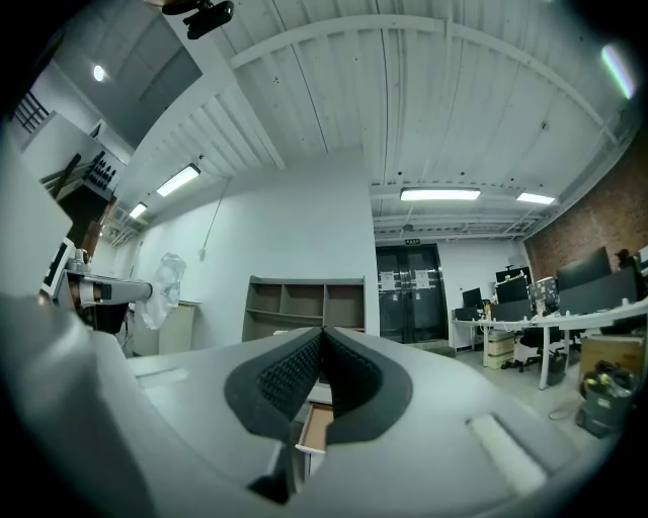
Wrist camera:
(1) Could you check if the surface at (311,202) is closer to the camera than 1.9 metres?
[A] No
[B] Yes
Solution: B
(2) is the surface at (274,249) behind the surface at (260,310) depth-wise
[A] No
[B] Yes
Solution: B
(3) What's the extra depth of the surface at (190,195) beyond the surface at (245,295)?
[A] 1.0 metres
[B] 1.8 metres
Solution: A
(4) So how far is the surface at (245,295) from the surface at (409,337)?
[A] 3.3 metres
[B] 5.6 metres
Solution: A
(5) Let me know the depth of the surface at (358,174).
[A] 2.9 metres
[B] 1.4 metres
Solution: B
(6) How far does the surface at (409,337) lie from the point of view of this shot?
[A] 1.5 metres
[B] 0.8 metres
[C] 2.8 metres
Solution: C
